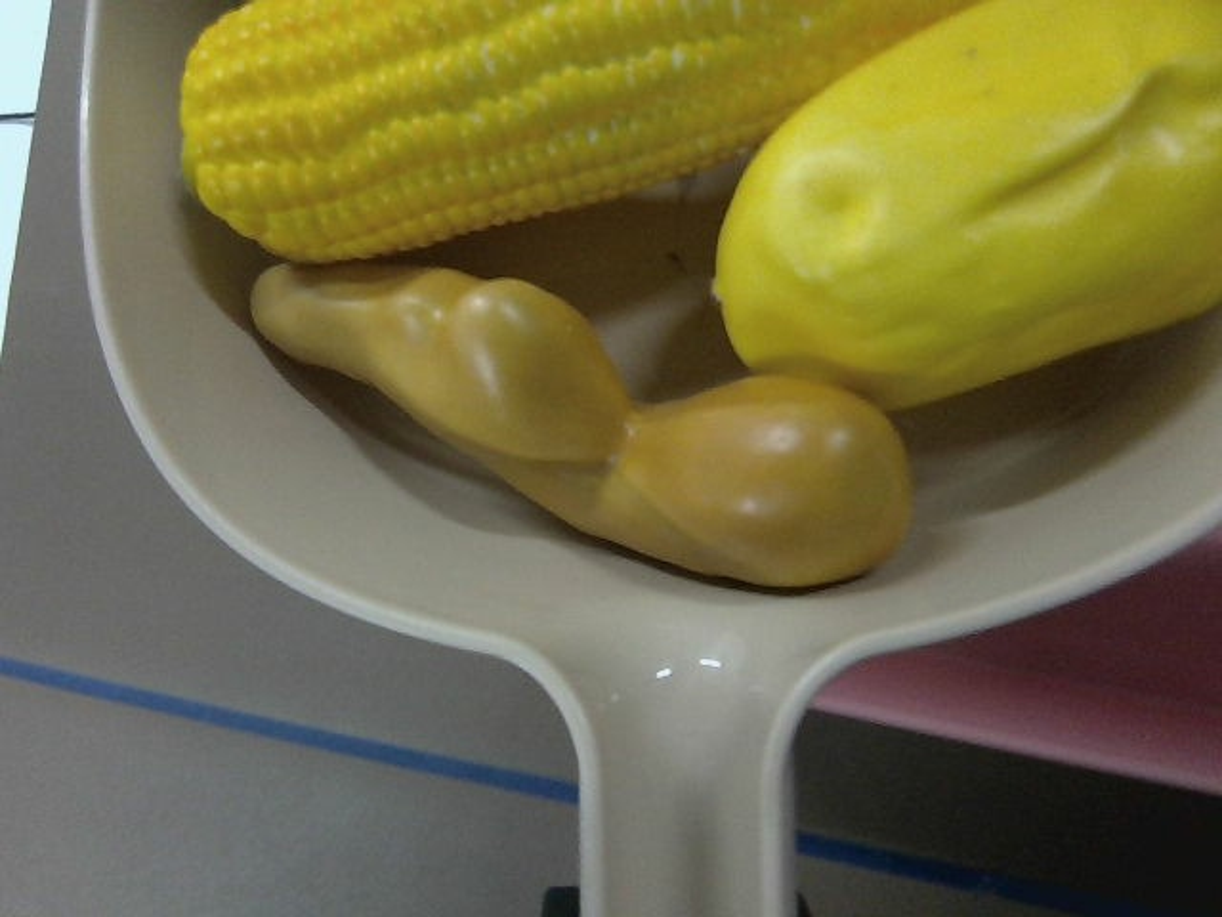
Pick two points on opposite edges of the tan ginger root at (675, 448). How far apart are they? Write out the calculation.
Actual span ≈ 12.2 cm
Edge pixels: (252, 304), (908, 528)
Span in the image = √((908 - 252)² + (528 - 304)²) = 693 px
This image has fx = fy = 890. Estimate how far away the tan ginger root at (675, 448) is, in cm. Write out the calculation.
Distance = focal length · actual span / span in the image = 890 · 12.2 / 693 = 15.7 cm
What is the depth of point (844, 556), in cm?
13.0
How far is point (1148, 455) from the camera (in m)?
0.132
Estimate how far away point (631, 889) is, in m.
0.120
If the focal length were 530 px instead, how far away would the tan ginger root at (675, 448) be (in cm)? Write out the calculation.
Distance = focal length · actual span / span in the image = 530 · 12.2 / 693 = 9.3 cm
